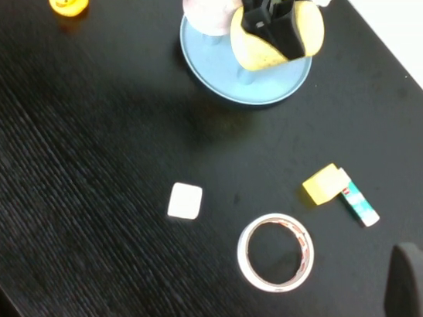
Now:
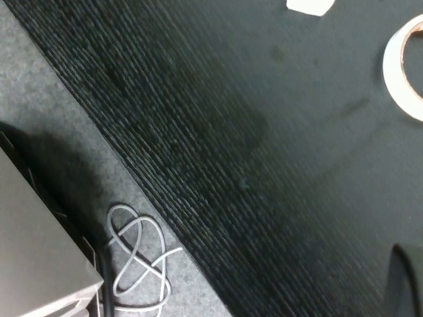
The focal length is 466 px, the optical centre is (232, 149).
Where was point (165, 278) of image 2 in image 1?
out of view
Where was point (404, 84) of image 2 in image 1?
[249, 268]
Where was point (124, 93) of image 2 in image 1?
[47, 290]
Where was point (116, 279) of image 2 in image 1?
out of view
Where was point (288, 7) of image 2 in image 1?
[169, 215]
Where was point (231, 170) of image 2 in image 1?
out of view
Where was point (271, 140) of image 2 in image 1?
[154, 315]
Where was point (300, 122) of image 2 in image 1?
[176, 300]
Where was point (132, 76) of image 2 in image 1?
[53, 277]
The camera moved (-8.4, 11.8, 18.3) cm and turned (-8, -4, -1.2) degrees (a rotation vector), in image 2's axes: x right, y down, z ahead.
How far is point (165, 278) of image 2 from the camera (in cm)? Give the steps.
Match in image 1: out of view, so can't triangulate
Depth ≈ 113.4 cm
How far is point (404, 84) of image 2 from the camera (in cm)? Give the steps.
Match in image 1: (249, 268)
Lens distortion: small
Without the rotation = (249, 268) rotated by (8, 4, 1.2) degrees = (279, 202)
Disparity in x = 279 - 404 = -125 px
Pixels from centre = 279 - 232 = 47 px
Depth = (focal length · move right - pixels from centre · move ahead) / disparity = (466 · (-8.4) - 47 · 18.3) / (-125) = (-3914.4 - 860.1) / (-125) = -4774.5 / (-125) = 38.2 cm
